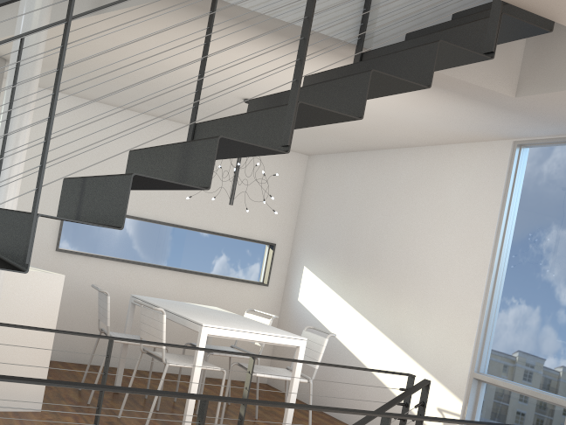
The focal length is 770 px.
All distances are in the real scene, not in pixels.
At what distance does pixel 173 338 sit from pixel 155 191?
1.32 metres

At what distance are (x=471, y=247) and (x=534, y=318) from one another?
69 centimetres

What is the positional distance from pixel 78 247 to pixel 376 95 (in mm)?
4163

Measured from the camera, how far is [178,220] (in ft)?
22.4

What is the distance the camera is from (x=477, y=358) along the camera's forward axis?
16.5ft

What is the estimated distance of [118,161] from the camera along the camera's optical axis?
21.5 feet

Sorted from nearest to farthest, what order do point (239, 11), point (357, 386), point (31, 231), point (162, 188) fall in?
1. point (31, 231)
2. point (162, 188)
3. point (239, 11)
4. point (357, 386)

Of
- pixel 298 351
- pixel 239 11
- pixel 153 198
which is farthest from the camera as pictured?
pixel 153 198

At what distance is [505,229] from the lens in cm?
511

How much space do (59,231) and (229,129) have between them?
380 cm

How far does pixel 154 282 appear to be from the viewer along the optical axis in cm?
673

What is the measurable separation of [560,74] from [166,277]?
3922 mm

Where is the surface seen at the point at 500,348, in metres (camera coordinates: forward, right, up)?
(4.96, 1.36, -0.86)

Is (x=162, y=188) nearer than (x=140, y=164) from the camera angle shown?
Yes

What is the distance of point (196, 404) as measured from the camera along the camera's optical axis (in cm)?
567

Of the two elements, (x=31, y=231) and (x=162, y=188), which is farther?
(x=162, y=188)

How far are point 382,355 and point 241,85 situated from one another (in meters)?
2.33

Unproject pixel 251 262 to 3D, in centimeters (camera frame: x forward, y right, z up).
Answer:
(727, -30, -47)

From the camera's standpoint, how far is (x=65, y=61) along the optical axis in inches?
200

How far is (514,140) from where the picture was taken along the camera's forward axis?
513cm

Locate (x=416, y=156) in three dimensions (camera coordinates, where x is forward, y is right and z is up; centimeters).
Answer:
(598, 100, 42)

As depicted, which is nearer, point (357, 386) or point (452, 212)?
point (452, 212)

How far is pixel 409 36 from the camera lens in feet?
12.4
